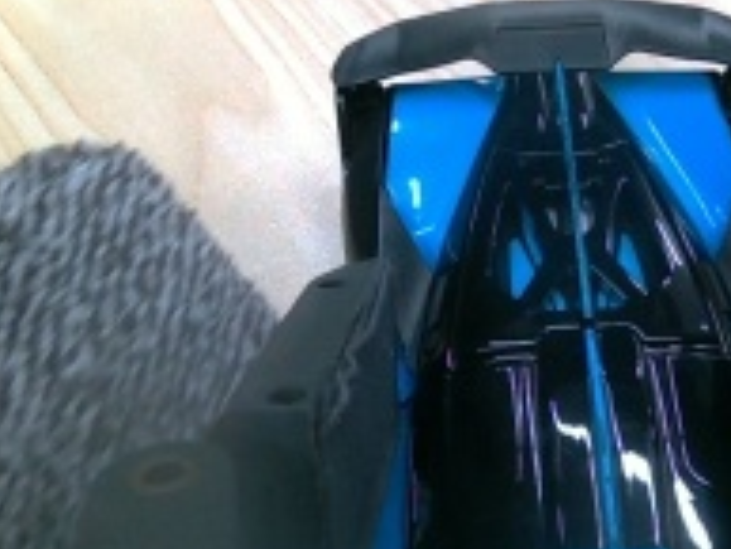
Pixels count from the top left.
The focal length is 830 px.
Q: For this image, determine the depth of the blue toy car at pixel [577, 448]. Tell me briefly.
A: About 0.082 metres.
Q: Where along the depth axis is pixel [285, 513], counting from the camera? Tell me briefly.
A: Roughly 0.069 metres.
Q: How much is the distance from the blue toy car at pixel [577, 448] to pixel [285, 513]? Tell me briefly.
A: Looks like 0.031 metres.
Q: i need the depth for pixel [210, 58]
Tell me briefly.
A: Approximately 0.181 metres.
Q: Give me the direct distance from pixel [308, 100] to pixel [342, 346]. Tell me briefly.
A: It's about 0.103 metres.
